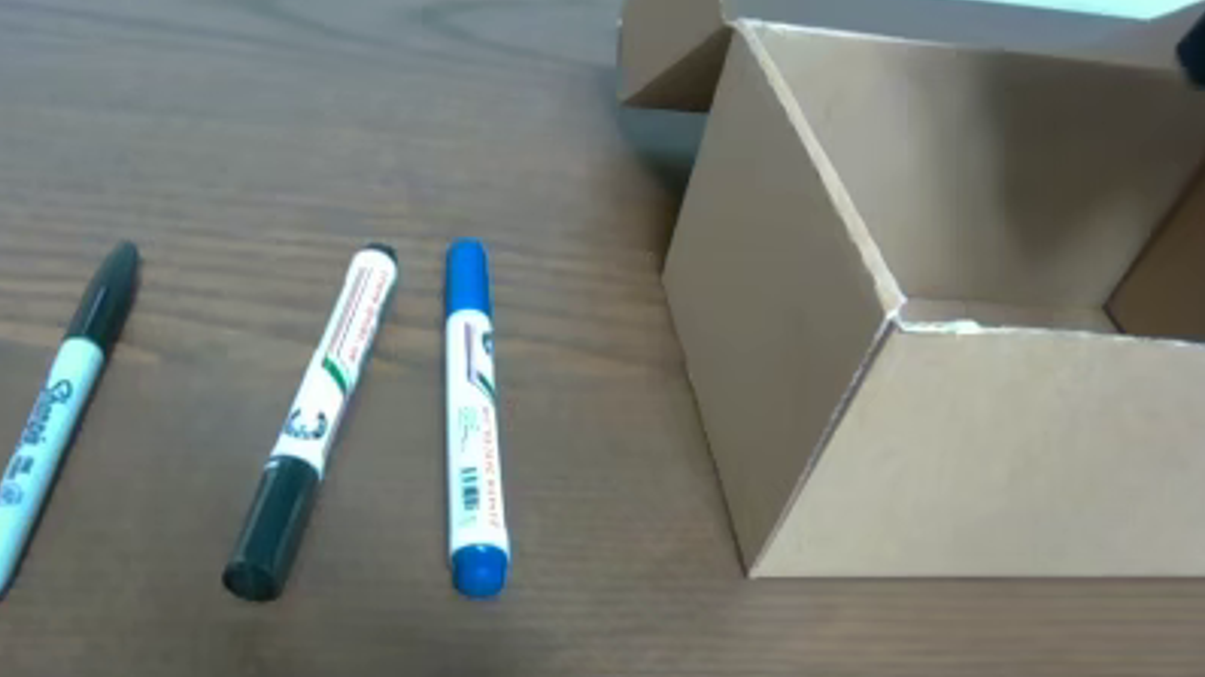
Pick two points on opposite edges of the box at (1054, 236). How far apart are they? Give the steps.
True size ≈ 16.9 cm
Opposite edges: (1054, 47), (1054, 575)
Size in pixels = 575 - 47 = 528 px
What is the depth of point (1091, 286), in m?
0.393
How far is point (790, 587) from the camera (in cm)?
28.1
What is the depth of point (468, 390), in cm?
29.3
